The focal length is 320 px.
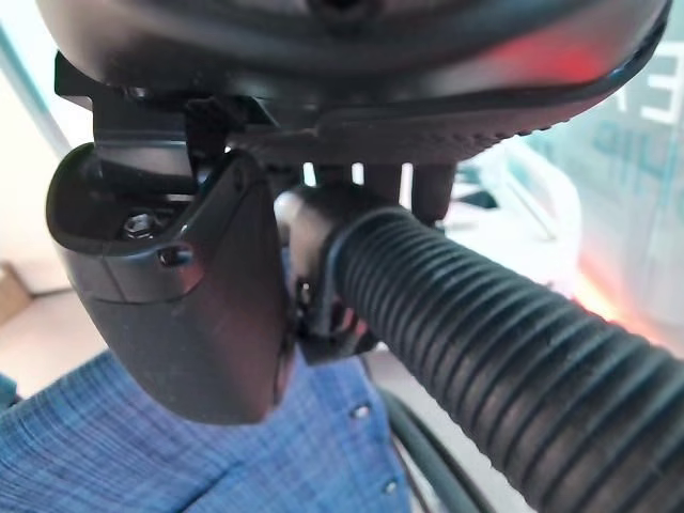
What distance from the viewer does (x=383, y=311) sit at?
2.60 inches

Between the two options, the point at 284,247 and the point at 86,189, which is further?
the point at 284,247

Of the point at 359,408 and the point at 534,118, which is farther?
the point at 359,408

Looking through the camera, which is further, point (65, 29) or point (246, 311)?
point (246, 311)

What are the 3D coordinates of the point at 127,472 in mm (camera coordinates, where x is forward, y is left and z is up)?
(130, 86, -83)

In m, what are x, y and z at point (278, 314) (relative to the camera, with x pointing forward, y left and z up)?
(0.082, 0.016, -0.012)

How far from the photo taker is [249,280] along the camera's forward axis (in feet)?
0.232

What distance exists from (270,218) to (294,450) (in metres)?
0.147

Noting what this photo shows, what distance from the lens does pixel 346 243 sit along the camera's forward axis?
76mm

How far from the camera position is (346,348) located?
0.296 feet

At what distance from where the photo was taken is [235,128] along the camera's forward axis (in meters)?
0.064

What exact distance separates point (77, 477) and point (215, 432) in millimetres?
53

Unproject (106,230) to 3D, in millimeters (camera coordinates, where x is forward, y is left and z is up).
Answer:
(57, 42, 7)

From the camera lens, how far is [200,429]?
0.136 meters

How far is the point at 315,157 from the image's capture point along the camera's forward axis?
0.075 m

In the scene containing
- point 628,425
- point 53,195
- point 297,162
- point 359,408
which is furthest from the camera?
point 359,408

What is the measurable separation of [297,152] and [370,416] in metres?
0.171

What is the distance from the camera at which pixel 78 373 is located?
115 millimetres

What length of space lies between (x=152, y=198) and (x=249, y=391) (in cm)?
4.9

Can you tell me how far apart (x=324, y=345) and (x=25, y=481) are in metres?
0.137

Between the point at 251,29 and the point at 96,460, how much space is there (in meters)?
0.159

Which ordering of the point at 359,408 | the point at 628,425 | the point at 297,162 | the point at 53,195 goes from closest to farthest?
the point at 628,425, the point at 53,195, the point at 297,162, the point at 359,408

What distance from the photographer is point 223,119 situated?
0.061m
